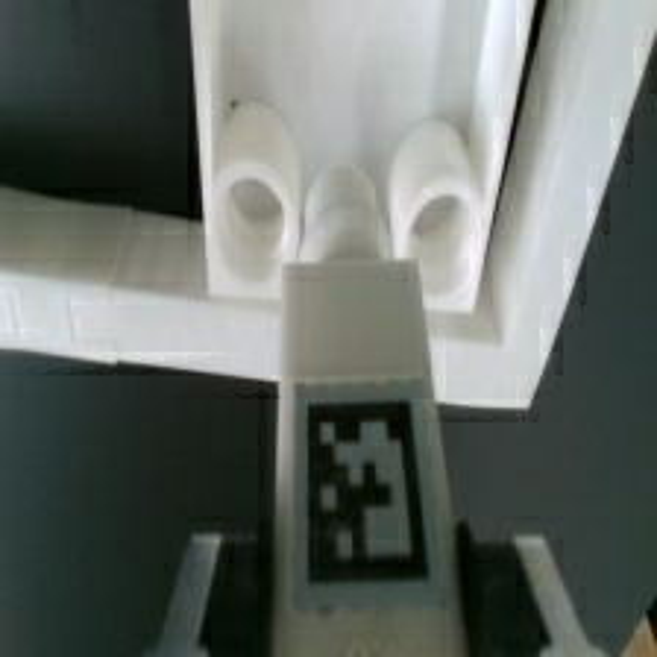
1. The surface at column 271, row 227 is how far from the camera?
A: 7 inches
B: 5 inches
A
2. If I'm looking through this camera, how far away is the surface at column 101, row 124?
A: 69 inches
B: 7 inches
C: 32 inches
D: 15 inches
B
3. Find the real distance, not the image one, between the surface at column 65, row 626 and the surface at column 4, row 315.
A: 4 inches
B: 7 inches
B
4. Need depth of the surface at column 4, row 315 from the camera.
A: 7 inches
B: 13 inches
A
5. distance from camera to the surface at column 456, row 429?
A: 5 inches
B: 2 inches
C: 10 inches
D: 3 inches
C
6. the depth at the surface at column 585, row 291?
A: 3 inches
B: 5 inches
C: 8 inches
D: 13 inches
C
